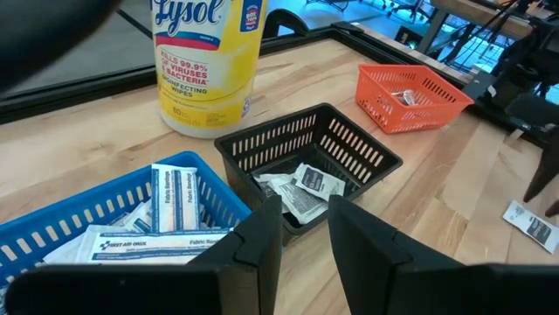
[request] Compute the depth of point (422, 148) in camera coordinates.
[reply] ~0.420 m.
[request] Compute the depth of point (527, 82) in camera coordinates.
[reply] ~0.480 m.
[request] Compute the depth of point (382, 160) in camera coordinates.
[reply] ~0.305 m.
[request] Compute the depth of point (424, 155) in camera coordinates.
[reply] ~0.408 m.
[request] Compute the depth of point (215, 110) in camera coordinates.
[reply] ~0.309 m.
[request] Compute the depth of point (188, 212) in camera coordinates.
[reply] ~0.214 m.
